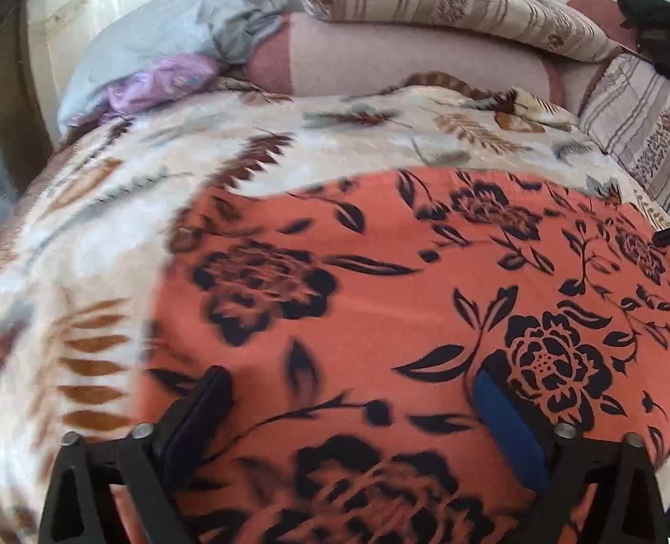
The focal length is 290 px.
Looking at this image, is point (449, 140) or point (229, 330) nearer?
point (229, 330)

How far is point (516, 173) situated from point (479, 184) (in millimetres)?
57

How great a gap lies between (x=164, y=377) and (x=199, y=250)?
3.22 inches

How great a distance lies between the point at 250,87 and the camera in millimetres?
484

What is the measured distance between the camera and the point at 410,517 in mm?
72

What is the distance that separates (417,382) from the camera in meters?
0.108

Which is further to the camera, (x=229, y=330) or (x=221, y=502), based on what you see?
(x=229, y=330)

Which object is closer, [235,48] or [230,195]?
[230,195]

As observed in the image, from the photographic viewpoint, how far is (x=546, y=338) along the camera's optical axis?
4.51 inches

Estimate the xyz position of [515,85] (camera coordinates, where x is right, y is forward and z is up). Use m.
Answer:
(0.404, 0.480, 0.438)

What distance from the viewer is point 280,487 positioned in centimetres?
8.2

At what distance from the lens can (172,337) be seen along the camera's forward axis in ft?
0.401

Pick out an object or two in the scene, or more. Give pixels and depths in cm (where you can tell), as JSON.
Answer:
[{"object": "pink cushion", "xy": [399, 63], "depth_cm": 46.8}, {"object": "dark cloth", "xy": [662, 20]}, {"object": "grey cloth", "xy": [185, 29]}, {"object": "cream leaf-print blanket", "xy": [113, 206], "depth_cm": 24.7}, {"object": "purple cloth", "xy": [161, 82], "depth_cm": 38.8}]

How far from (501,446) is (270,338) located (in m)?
0.101

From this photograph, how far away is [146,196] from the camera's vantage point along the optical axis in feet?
0.825

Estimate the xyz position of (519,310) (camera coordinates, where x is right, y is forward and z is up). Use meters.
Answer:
(0.093, 0.126, -0.019)

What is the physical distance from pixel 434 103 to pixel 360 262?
1.473 ft

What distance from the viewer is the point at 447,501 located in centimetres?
7.5
